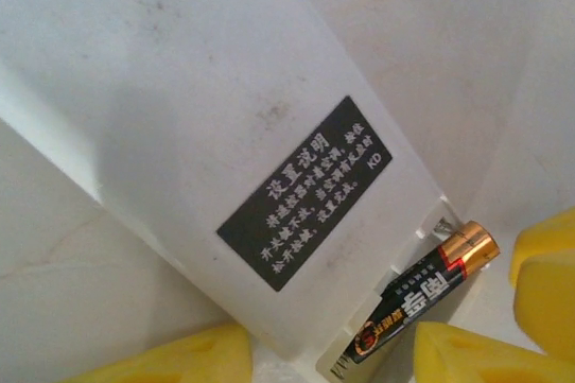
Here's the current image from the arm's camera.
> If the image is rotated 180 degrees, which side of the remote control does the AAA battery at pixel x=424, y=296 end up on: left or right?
Left.
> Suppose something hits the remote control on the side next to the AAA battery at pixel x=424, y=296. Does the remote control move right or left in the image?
Left.
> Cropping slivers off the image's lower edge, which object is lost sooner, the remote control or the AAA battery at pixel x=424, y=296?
The AAA battery.
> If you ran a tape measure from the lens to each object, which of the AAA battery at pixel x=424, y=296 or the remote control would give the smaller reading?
The remote control.
